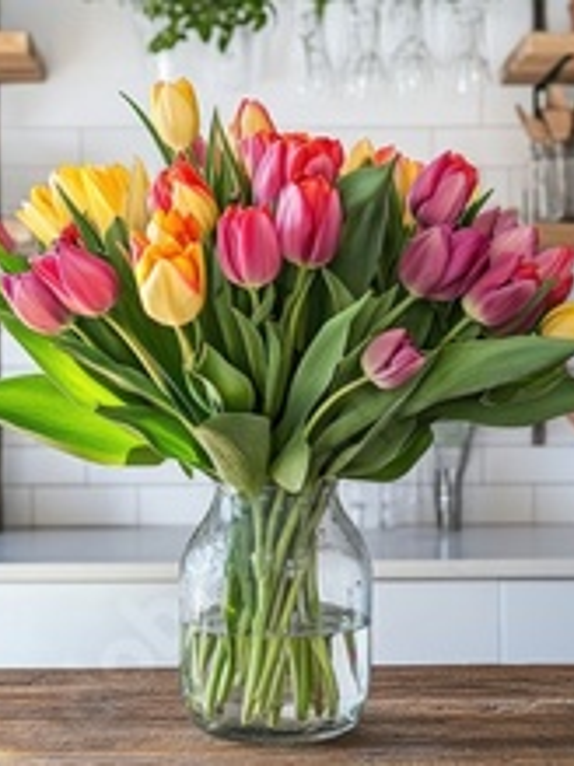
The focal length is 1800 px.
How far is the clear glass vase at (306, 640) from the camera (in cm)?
152.7
